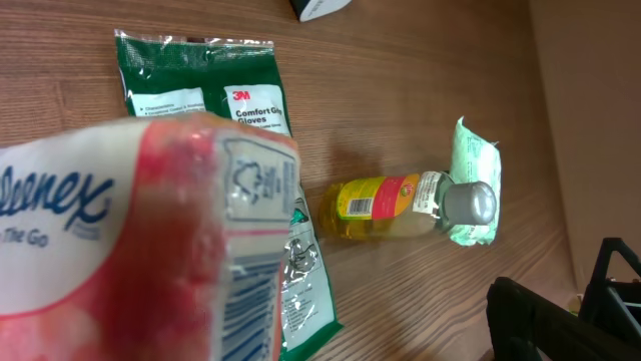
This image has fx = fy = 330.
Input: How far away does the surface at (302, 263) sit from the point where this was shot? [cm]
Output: 30.5 centimetres.
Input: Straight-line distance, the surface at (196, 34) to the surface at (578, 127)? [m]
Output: 0.855 metres.
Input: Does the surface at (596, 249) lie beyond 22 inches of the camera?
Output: Yep.
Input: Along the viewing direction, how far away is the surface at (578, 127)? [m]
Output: 0.754 metres.
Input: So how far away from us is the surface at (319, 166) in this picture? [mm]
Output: 348 millimetres.
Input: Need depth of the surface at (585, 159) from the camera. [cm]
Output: 75.3 centimetres.
